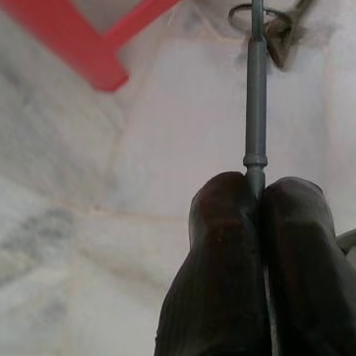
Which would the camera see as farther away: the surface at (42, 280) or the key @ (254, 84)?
the surface at (42, 280)

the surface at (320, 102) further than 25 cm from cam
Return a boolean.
true

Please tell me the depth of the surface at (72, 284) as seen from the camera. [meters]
about 0.711 m

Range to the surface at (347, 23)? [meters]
about 0.606 m

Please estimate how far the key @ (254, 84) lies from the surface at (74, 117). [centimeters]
about 63.8 cm

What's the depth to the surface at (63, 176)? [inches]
about 27.8 in

